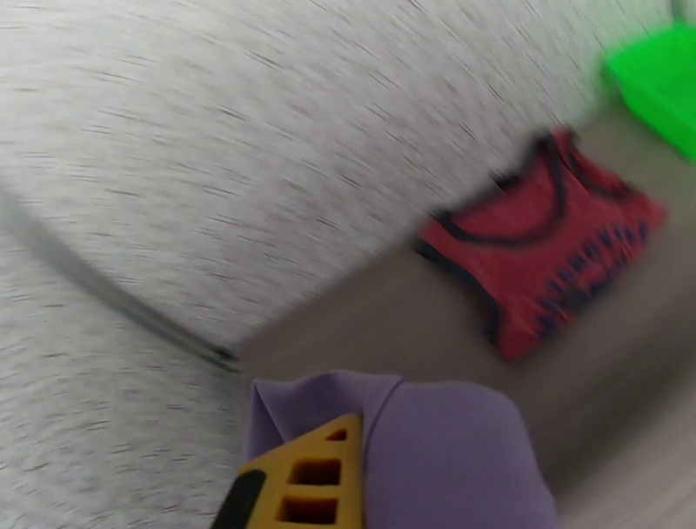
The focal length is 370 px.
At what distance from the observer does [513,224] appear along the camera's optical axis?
46.3 centimetres

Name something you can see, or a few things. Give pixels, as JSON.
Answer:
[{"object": "cloth", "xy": [453, 461]}]

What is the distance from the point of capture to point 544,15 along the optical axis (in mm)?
385

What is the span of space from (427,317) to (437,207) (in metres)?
0.190

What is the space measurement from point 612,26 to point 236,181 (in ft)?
2.258

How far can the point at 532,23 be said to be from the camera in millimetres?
392

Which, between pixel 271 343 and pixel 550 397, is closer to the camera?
pixel 550 397

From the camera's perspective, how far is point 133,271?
456mm

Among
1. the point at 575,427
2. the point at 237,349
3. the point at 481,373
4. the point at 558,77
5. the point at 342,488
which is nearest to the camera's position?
the point at 342,488

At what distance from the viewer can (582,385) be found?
331mm

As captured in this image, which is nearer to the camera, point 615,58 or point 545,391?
point 545,391

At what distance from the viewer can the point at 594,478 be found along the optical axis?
0.872 ft

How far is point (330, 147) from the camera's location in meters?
0.446

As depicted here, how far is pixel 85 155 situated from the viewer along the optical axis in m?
0.324

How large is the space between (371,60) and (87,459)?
0.586 m

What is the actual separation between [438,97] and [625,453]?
495 mm

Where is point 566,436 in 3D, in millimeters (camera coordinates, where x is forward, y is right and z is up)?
(309, 224, -193)

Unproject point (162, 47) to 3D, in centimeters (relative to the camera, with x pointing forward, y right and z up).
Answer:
(28.9, -20.8, 22.1)
